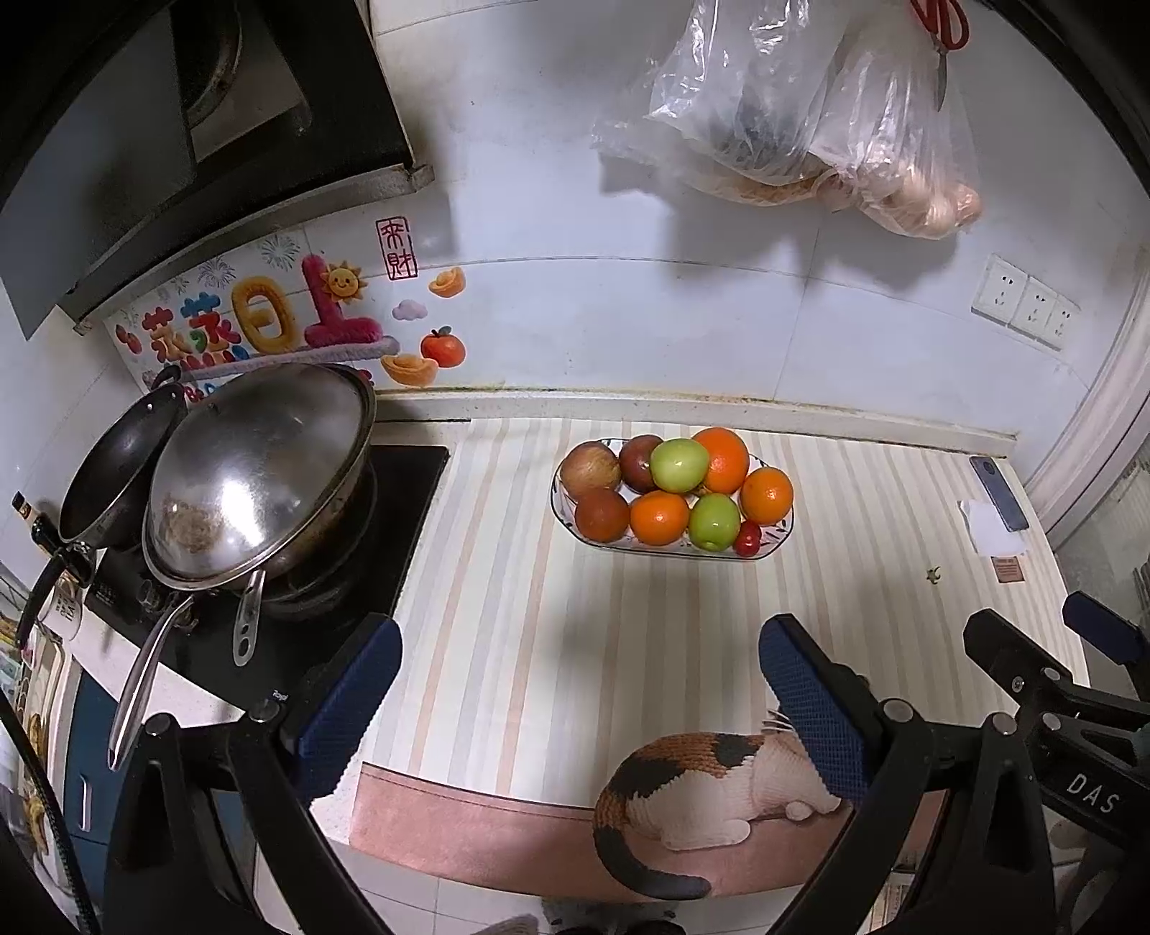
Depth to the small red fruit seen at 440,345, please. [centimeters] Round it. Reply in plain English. 51 centimeters from the camera.
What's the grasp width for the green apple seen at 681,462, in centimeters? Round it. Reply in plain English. Around 6 centimeters across.
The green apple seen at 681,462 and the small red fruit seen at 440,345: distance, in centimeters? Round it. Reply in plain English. Just about 33 centimeters.
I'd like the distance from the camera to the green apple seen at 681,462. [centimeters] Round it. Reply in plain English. About 40 centimeters from the camera.
